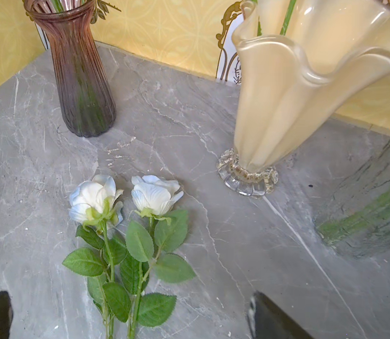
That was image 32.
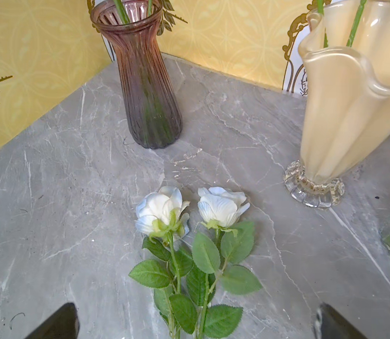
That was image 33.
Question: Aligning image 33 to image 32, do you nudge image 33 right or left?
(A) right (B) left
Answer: (B)

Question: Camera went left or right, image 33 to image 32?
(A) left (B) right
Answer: (B)

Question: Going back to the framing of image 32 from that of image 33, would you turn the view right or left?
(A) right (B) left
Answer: (A)

